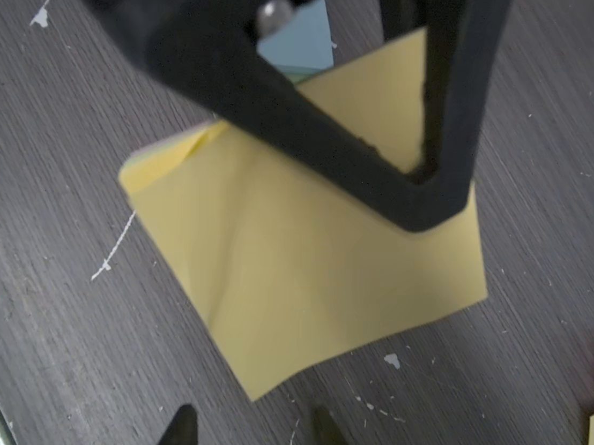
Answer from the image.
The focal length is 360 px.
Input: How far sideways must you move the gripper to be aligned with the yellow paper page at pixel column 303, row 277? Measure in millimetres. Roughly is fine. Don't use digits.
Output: right: twelve millimetres
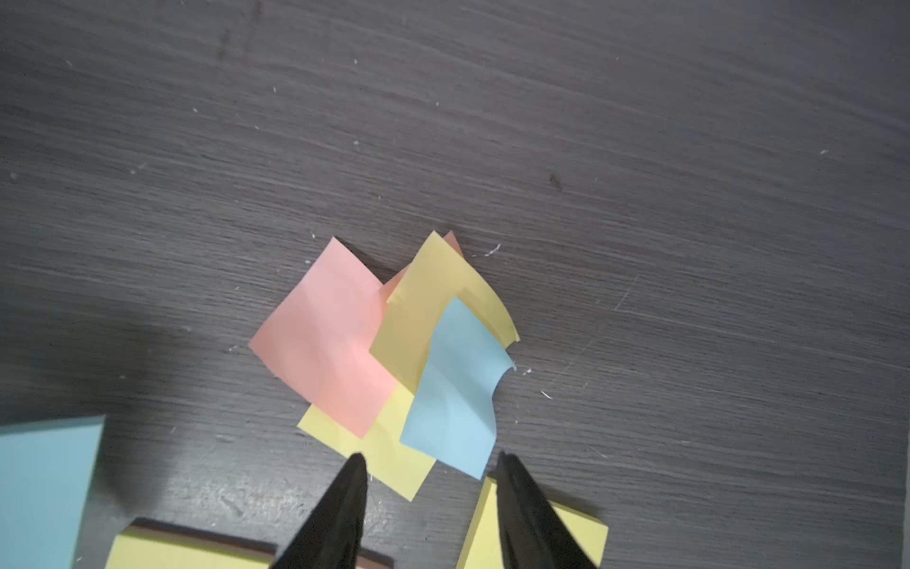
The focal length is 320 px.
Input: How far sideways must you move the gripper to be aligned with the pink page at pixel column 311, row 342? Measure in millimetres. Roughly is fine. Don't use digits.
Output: left: sixty-nine millimetres
